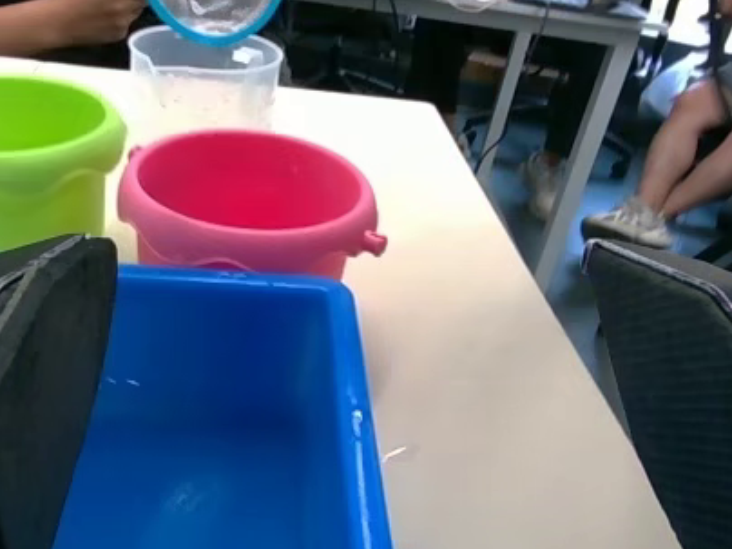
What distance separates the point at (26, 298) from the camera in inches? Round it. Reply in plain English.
Seen from the camera, the point at (26, 298) lies at a depth of 3 inches.

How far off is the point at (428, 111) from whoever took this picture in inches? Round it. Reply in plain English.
The point at (428, 111) lies at roughly 24 inches from the camera.

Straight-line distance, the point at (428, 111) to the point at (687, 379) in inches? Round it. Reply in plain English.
distance from the point at (428, 111) to the point at (687, 379) is roughly 22 inches

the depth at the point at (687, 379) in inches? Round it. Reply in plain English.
As far as I can tell, the point at (687, 379) is 3 inches from the camera.

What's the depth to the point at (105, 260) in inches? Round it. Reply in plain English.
The z-distance from the camera to the point at (105, 260) is 4 inches.

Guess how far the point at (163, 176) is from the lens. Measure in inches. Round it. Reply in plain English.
The depth of the point at (163, 176) is 13 inches.

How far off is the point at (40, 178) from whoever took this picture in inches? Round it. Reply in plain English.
The point at (40, 178) sits 12 inches from the camera.

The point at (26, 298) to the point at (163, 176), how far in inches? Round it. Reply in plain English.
The distance of the point at (26, 298) from the point at (163, 176) is about 11 inches.

